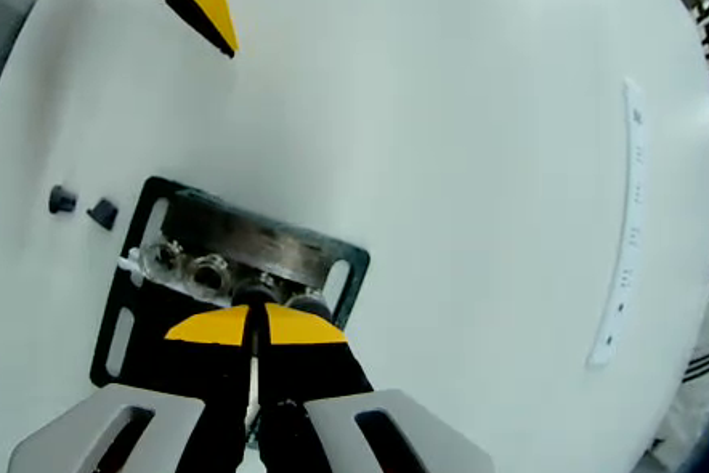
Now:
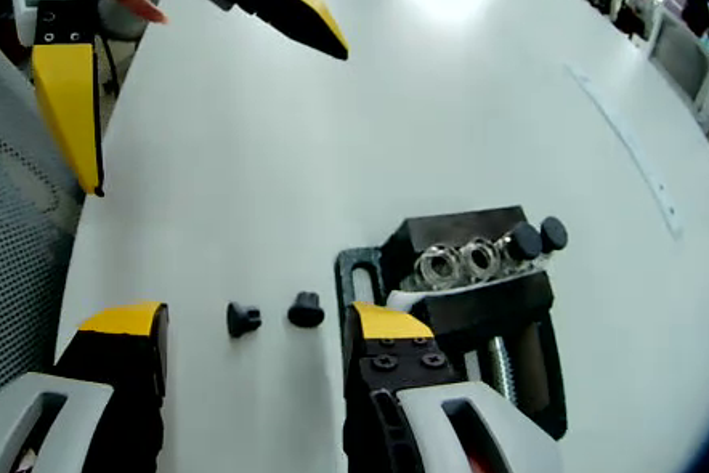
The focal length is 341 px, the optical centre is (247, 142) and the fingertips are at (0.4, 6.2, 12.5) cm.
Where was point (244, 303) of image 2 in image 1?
[67, 189]
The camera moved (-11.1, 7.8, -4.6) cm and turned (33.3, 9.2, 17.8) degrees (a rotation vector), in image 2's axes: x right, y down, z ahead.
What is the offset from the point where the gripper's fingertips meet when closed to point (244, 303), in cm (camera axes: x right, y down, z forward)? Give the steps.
Match in image 1: (67, 189)
Lens distortion: too large to triangulate
Depth by eye ≈ 16.9 cm
Right of the camera ≈ -0.2 cm
Down from the camera ≈ 8.6 cm
From the fingertips = (right, down, depth) − fingertips = (-0.2, 8.6, 16.9) − (0.4, 6.2, 12.5) = (-0.6, 2.4, 4.4) cm
Between the fingers? no
